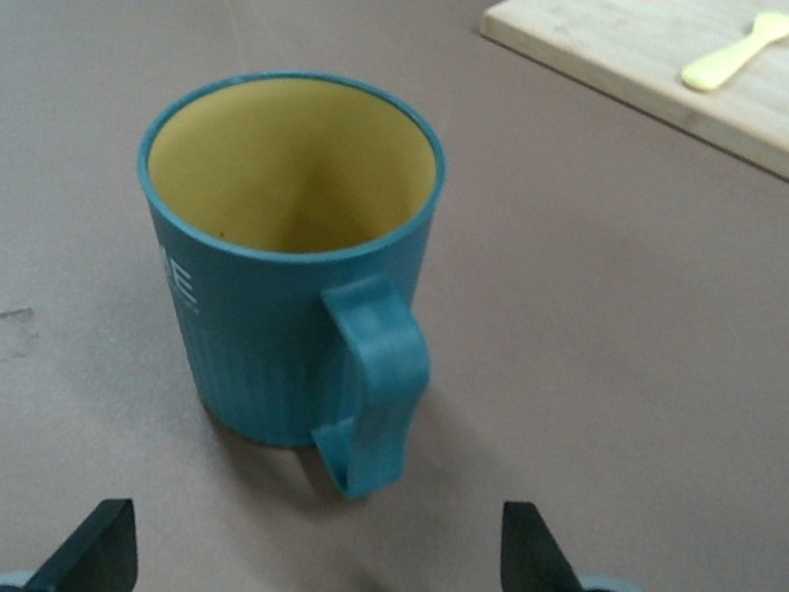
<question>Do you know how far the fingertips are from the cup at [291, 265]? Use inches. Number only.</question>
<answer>2.9</answer>
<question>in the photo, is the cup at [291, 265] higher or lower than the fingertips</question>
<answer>higher</answer>
